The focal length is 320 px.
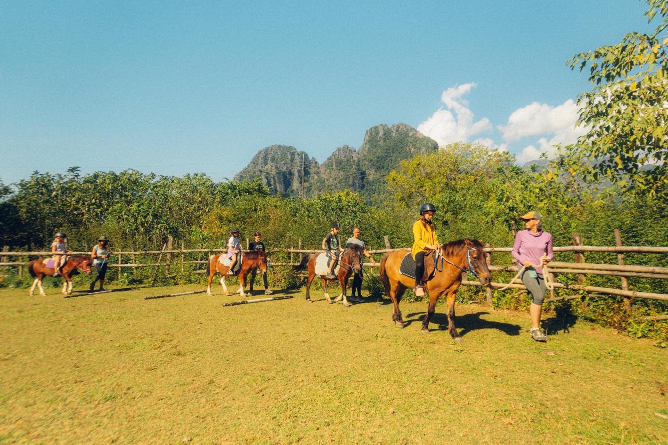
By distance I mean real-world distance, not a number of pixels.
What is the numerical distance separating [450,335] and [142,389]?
203 inches

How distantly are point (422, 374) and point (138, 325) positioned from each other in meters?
6.71

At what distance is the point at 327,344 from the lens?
6.09m

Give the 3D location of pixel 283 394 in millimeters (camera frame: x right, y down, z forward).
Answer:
(-634, 2167, 4078)

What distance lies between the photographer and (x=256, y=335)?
6859 mm

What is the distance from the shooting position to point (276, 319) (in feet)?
26.8

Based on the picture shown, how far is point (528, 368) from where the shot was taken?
4660 millimetres

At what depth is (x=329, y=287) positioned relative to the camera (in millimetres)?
13062

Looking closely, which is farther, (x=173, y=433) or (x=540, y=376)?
(x=540, y=376)

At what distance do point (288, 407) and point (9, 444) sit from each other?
104 inches

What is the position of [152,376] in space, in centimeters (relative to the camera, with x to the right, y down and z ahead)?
(-264, 225, 471)

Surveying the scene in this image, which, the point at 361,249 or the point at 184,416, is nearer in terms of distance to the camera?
the point at 184,416

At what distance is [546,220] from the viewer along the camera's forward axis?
8.34 metres

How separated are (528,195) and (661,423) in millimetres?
8187

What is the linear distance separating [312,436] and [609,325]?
631cm

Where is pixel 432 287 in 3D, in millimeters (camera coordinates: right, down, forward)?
(1931, 1279, 6344)

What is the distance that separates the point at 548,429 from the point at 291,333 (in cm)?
481

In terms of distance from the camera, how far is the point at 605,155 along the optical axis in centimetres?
706

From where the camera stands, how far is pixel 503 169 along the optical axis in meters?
15.8

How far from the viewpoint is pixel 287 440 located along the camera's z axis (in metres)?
3.09

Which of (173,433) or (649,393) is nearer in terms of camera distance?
(173,433)

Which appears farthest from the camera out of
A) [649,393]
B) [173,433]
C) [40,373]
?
[40,373]

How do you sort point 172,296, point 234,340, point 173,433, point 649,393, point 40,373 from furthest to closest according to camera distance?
point 172,296 → point 234,340 → point 40,373 → point 649,393 → point 173,433
